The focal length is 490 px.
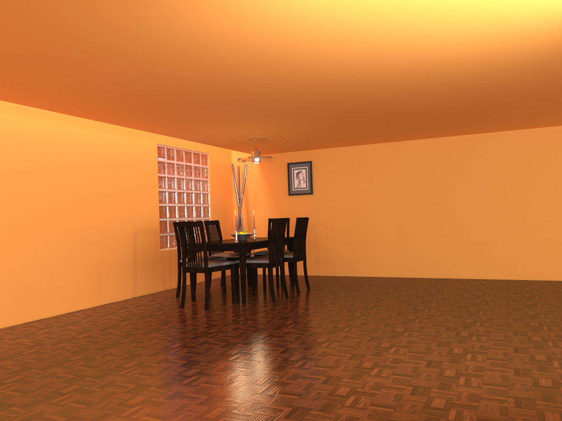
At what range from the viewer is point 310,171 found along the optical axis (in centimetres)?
662

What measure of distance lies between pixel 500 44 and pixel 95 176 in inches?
148

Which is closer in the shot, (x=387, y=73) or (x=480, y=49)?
(x=480, y=49)

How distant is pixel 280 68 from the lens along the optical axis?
2962 mm

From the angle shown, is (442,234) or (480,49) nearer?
(480,49)

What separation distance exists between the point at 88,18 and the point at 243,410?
183cm

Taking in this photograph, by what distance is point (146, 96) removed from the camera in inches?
139

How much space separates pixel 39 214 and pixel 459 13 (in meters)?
3.65

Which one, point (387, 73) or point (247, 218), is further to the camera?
point (247, 218)

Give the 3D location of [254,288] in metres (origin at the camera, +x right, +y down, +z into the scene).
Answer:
(-0.28, 0.81, 5.06)

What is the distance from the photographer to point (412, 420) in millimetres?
1889

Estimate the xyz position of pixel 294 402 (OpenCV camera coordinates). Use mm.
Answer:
(58, 833, 2114)

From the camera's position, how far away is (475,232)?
18.9 feet

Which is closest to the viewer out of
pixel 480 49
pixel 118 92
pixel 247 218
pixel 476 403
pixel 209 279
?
pixel 476 403

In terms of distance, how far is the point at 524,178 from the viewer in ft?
18.2

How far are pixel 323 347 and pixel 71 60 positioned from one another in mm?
2210

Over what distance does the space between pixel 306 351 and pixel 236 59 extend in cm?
176

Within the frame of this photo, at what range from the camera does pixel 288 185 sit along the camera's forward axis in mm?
6763

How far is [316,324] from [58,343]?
180cm

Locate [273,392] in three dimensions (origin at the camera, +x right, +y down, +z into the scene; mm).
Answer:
(-34, 839, 2243)

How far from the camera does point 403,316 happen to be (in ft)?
12.5

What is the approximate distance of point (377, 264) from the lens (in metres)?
6.25

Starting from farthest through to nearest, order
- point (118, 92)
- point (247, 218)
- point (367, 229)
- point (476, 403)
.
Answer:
point (247, 218), point (367, 229), point (118, 92), point (476, 403)
